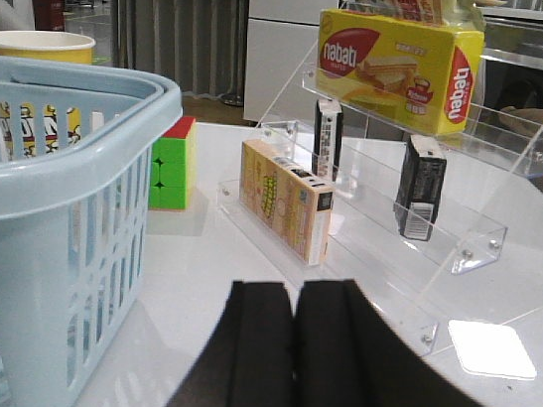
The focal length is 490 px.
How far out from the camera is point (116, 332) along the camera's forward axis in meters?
0.375

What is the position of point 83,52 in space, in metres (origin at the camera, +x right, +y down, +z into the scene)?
(-0.205, -0.166, 0.538)

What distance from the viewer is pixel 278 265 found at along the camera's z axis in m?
0.491

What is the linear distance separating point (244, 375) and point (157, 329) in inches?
13.18

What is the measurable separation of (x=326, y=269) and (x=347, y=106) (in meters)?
0.178

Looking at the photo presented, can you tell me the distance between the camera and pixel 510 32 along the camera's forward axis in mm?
387

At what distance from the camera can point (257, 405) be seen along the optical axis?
76 millimetres

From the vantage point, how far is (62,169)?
0.209 m

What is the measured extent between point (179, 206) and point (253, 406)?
0.517m

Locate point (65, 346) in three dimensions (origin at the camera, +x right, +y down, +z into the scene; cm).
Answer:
(-11.4, 7.9, 28.0)

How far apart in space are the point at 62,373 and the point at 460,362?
0.937 ft

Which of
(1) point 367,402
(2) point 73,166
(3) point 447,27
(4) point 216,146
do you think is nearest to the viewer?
(1) point 367,402

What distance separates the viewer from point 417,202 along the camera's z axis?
0.386 m

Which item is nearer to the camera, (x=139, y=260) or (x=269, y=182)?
(x=139, y=260)

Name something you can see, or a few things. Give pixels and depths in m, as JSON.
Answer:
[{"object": "yellow wafer box", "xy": [403, 62], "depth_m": 0.445}, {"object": "basket", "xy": [59, 188], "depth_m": 0.209}, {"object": "tan box", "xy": [285, 201], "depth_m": 0.496}, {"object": "tissue", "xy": [420, 188], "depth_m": 0.381}, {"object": "colour cube", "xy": [174, 163], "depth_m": 0.555}]

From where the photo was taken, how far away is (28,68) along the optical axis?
1.270 feet

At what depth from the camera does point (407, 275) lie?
0.493 meters

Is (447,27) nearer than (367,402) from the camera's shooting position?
No
